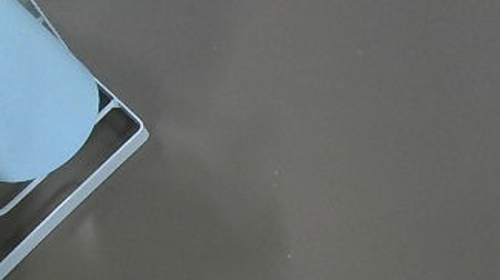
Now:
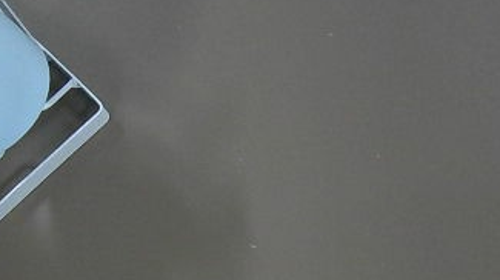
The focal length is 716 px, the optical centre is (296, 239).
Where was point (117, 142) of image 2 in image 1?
[157, 158]
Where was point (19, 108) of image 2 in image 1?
[71, 129]
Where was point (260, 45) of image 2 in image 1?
[292, 63]
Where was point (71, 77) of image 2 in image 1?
[112, 98]
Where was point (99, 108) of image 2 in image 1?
[139, 126]
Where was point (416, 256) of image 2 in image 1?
[447, 263]
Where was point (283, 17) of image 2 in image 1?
[314, 36]
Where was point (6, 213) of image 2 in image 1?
[52, 228]
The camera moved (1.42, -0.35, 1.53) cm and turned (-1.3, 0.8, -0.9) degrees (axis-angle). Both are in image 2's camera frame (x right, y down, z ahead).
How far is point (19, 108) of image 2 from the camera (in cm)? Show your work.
Match in image 1: (71, 129)
Lens distortion: small
Without the rotation = (71, 129) rotated by (1.3, -0.8, 0.9) degrees = (61, 108)
Shift in x = 61 - 19 = 42 px
Pixels from centre = 61 - 296 = -235 px
Depth = (focal length × move right - pixels from centre × move ahead) / shift = (716 × 1.42 - (-235) × 1.53) / 42 = (1016.72 - (-359.55)) / 42 = 1376.27 / 42 = 32.8 cm
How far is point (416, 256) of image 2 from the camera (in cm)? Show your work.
Match in image 1: (447, 263)
Lens distortion: small
Without the rotation = (447, 263) rotated by (1.3, -0.8, 0.9) degrees = (436, 249)
Shift in x = 436 - 416 = 20 px
Pixels from centre = 436 - 296 = 140 px
Depth = (focal length × move right - pixels from centre × move ahead) / shift = (716 × 1.42 - 140 × 1.53) / 20 = (1016.72 - 214.2) / 20 = 802.52 / 20 = 40.1 cm
